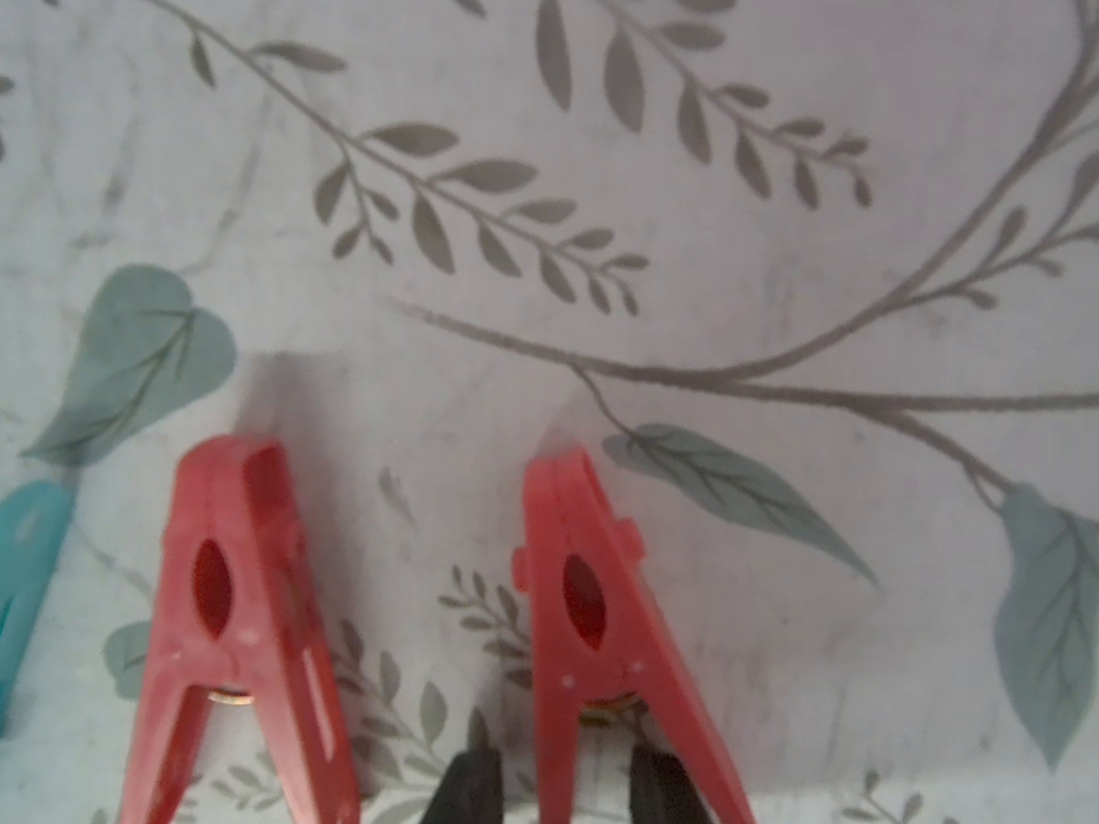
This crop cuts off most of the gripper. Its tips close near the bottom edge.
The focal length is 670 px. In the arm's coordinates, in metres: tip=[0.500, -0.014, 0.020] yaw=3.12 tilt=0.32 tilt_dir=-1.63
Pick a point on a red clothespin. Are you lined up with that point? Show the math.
Red clothespin: at (601, 636)
Spot straight below the gripper: (567, 795)
Offset right in the image ≈ 0.004 m
Offset up in the image ≈ 0.027 m
Image right, in the arm's axes = (cos(yaw), sin(yaw)) = (cos(3.12), sin(3.12)) = (-1.000, 0.022)
Image up, in the arm's axes = (-sin(yaw), cos(yaw)) = (-0.022, -1.000)
Move = offset right · image right + offset up · image up = 0.004 · (-1.000, 0.022) + 0.027 · (-0.022, -1.000) = (-0.005, -0.027) m
Target = tip + move = (0.500, -0.014) + (-0.005, -0.027) = (0.495, -0.041) m
Length of the move = √((-0.005)² + (-0.027)²) = 0.027 m
Lined up (within 0.02 m)? 0.027 ≥ 0.02, so no
